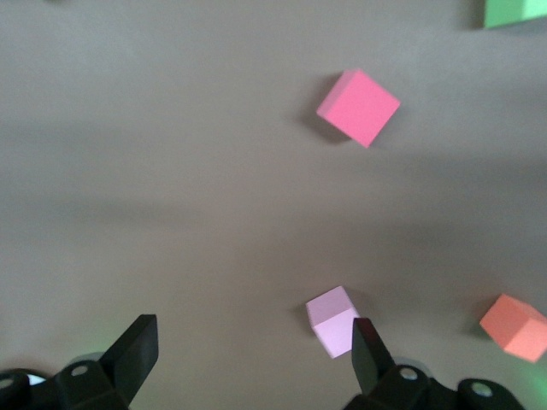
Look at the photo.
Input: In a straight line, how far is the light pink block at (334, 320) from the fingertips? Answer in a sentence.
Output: The light pink block at (334, 320) is 31.2 cm away.
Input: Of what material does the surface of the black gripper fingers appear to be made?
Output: The gripper fingers appear to be made of black plastic or dark-coated metal.
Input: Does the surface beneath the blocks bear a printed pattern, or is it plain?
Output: The surface is plain, with only soft variations of light and shadow.
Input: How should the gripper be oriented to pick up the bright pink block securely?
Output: Align the fingers with two opposite faces.
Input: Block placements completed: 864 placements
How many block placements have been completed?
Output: A total of 864 placements have been completed.
